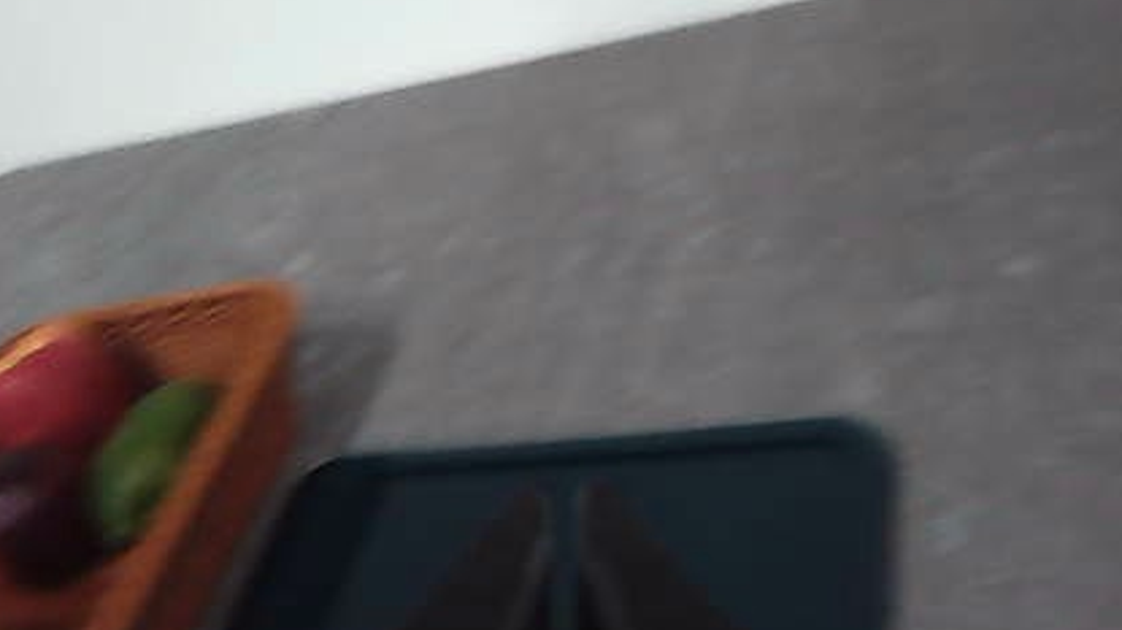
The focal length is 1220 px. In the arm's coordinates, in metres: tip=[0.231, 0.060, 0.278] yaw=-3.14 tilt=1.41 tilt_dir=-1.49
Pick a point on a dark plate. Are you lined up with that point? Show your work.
Dark plate: at (752, 536)
Going straight down, the gripper lands: below the image
Offset right in the image ≈ -0.030 m
Offset up in the image ≈ 0.228 m
Image right, in the arm's axes = (cos(yaw), sin(yaw)) = (cos(-3.14), sin(-3.14)) = (-1.000, -0.002)
Image up, in the arm's axes = (-sin(yaw), cos(yaw)) = (0.002, -1.000)
Move = offset right · image right + offset up · image up = -0.030 · (-1.000, -0.002) + 0.228 · (0.002, -1.000) = (0.030, -0.228) m
Target = tip + move = (0.231, 0.060) + (0.030, -0.228) = (0.261, -0.168) m
Distance to move = √(0.030² + (-0.228)²) = 0.230 m
Lined up (within 0.02 m)? 0.230 ≥ 0.02, so no
